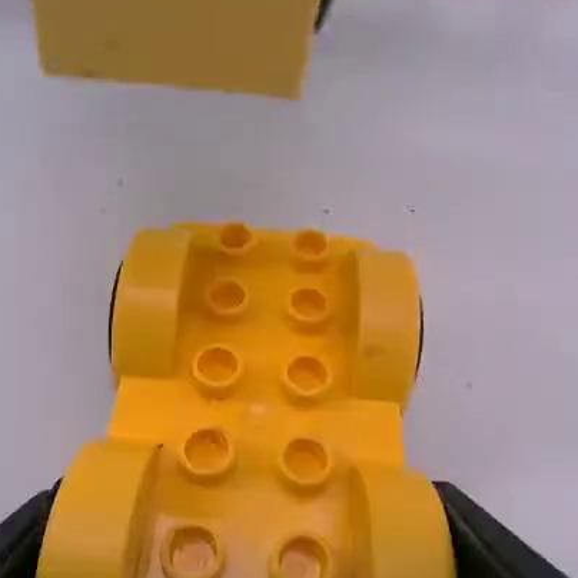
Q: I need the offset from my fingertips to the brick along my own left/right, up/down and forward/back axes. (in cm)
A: 0.9 cm to the left, 7.4 cm up and 0.1 cm forward
